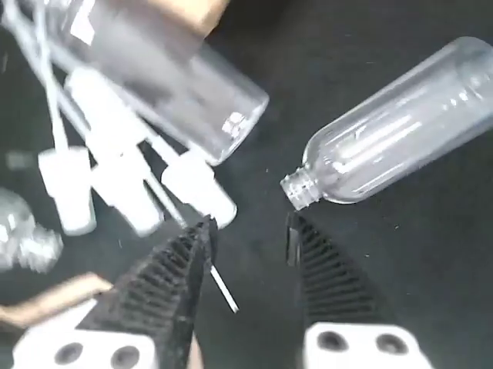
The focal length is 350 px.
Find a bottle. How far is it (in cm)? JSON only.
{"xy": [437, 107], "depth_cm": 16.3}
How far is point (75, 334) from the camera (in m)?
0.078
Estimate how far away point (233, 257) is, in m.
0.216
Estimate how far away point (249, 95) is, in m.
0.161
